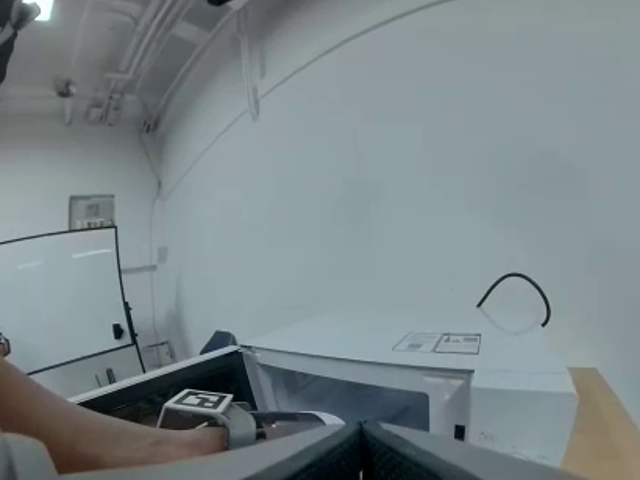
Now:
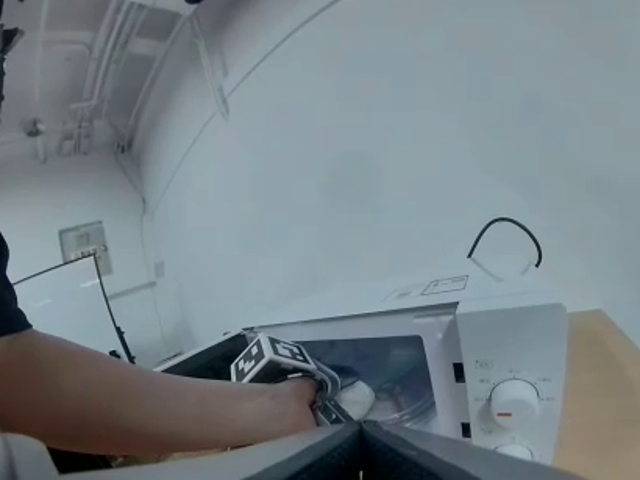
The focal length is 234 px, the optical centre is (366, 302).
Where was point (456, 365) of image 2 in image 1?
[458, 426]
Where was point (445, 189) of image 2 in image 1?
[461, 229]
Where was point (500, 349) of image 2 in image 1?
[507, 425]
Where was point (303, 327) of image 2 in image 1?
[306, 360]
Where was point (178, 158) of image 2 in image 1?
[201, 149]
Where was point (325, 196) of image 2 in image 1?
[341, 215]
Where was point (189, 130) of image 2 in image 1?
[217, 124]
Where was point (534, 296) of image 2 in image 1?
[548, 378]
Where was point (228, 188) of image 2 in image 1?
[245, 189]
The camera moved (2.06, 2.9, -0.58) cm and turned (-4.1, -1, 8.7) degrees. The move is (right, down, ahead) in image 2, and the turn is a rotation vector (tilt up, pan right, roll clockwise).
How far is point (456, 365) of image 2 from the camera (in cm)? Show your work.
In image 1: (458, 426)
Lens distortion: too large to triangulate
Depth by eye ≈ 20.9 cm
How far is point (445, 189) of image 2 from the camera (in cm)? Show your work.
In image 1: (461, 229)
Lens distortion: too large to triangulate
Depth by eye ≈ 62.9 cm
